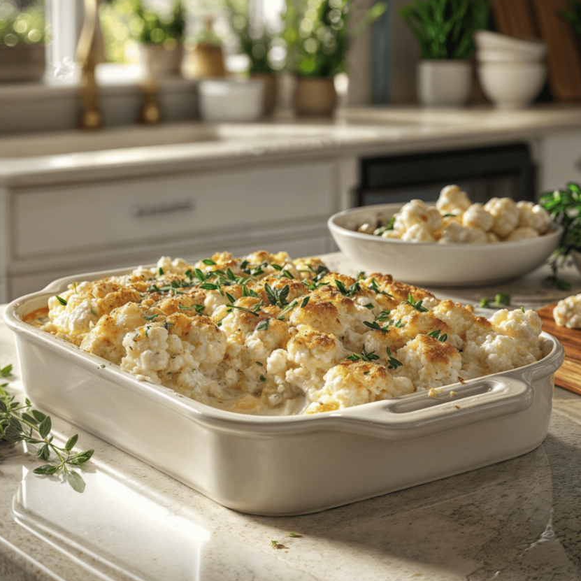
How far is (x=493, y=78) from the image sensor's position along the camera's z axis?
347 centimetres

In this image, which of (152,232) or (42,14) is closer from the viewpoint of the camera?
(152,232)

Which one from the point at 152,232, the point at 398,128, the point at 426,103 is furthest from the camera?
the point at 426,103

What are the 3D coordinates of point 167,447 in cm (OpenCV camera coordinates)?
(-10, 12, 75)

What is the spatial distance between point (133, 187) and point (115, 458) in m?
1.65

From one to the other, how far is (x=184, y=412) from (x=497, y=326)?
289mm

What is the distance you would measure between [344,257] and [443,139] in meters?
1.47

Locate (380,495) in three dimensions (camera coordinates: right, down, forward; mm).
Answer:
(69, 157, 742)

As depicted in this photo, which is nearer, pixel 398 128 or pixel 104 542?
pixel 104 542

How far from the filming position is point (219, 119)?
10.5 ft

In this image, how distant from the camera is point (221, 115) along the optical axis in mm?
3201

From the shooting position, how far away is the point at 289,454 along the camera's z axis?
673 mm

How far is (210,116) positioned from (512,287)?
2.06 m

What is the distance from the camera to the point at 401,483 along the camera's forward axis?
0.74 m

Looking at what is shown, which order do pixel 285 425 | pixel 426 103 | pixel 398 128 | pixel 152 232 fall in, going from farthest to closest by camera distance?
pixel 426 103, pixel 398 128, pixel 152 232, pixel 285 425

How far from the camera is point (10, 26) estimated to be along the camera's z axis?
9.67 ft

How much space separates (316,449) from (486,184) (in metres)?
2.41

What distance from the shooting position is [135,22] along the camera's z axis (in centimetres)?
331

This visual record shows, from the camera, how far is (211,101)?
10.5ft

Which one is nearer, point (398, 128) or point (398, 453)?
point (398, 453)

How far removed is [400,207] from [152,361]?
0.71 meters

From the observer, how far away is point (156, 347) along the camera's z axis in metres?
0.75

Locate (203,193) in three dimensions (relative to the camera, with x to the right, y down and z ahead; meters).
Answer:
(-0.22, -0.25, 2.49)
